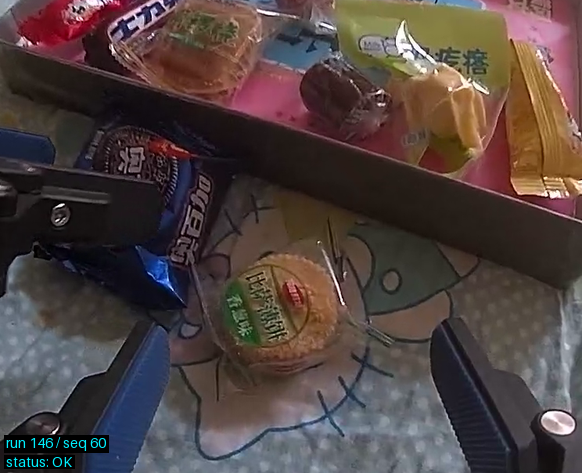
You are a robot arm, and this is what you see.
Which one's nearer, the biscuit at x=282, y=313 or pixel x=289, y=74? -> The biscuit at x=282, y=313
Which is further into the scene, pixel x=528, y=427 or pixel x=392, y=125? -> Pixel x=392, y=125
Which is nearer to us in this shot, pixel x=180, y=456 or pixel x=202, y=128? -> Pixel x=180, y=456
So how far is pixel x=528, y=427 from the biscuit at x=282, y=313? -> 81mm
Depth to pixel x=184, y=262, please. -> 167mm
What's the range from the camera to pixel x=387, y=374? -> 146mm
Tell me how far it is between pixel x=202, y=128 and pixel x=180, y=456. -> 114mm
